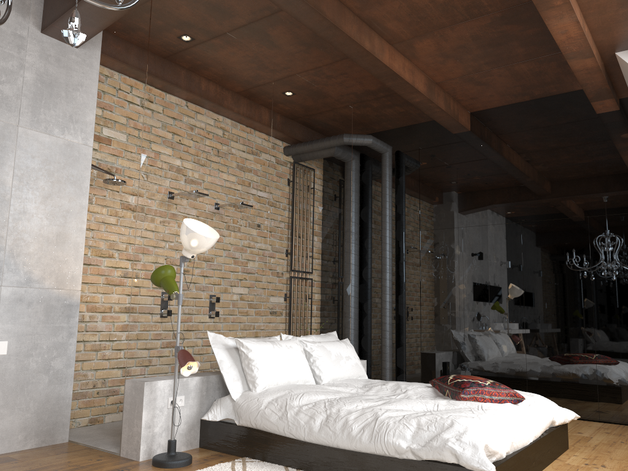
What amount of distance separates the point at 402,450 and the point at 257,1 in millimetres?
3387

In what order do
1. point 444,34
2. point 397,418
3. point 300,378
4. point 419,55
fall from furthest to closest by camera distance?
1. point 419,55
2. point 444,34
3. point 300,378
4. point 397,418

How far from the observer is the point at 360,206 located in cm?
716

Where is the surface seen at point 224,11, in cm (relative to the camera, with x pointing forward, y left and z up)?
(439, 72, 181)

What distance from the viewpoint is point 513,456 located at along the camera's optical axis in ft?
9.89

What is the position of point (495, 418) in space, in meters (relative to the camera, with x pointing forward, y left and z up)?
(3.18, -1.06, -1.07)

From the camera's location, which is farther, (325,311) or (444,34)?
(325,311)

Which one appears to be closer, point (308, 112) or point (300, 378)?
point (300, 378)

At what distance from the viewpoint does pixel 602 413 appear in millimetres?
5218

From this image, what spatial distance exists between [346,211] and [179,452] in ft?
10.8

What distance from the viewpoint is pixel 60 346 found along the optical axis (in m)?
3.98

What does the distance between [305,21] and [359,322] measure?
13.1ft

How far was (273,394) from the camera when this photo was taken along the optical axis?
3748 mm

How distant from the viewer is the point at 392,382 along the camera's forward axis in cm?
438

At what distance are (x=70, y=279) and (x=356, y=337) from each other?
367 cm

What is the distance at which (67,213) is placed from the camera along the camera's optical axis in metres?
4.09

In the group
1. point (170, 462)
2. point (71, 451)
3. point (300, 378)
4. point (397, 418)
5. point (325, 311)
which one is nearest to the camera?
point (397, 418)

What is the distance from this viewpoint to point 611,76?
501cm

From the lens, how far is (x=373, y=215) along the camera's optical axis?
23.1 feet

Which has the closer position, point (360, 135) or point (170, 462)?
point (170, 462)

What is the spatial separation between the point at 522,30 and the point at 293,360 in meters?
3.33

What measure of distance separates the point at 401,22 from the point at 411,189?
2605mm

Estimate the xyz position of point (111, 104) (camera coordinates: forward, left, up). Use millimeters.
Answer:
(4965, 1845, 1195)
